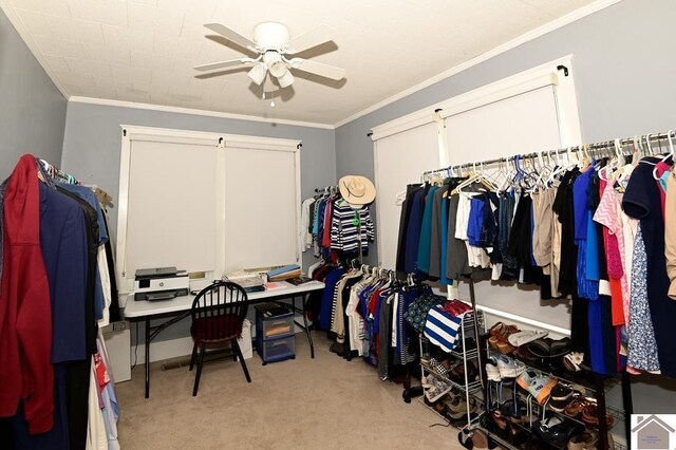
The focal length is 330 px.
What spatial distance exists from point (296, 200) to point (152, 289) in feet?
6.34

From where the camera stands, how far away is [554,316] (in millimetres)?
2131

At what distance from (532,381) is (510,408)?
0.28m

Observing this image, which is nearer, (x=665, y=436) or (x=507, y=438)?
(x=665, y=436)

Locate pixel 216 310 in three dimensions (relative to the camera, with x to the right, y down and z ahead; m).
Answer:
(-1.11, 0.77, 2.98)

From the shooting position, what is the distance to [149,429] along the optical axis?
7.47 feet

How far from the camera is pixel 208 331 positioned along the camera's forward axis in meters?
2.81

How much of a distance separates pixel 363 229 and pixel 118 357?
2.65 m

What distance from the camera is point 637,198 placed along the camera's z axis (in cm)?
136

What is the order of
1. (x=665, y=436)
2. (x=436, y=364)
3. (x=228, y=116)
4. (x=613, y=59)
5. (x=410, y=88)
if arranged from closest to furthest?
(x=665, y=436) → (x=613, y=59) → (x=436, y=364) → (x=410, y=88) → (x=228, y=116)

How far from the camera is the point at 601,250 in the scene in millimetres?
1523

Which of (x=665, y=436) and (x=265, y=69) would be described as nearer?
(x=665, y=436)

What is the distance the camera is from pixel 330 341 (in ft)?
12.5

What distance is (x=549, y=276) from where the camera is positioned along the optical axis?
6.04ft

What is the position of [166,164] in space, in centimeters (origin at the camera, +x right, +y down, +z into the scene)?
(-186, -66, 354)

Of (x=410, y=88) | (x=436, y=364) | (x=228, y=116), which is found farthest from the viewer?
(x=228, y=116)

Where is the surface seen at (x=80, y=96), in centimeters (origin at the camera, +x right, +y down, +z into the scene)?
(-252, -126, 320)

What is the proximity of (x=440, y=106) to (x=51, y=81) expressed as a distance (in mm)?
3319

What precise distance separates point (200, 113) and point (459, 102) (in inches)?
109

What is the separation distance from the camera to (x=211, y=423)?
7.68ft

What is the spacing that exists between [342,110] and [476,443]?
337 centimetres

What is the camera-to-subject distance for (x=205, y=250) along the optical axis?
370cm

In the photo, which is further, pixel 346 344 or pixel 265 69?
pixel 346 344
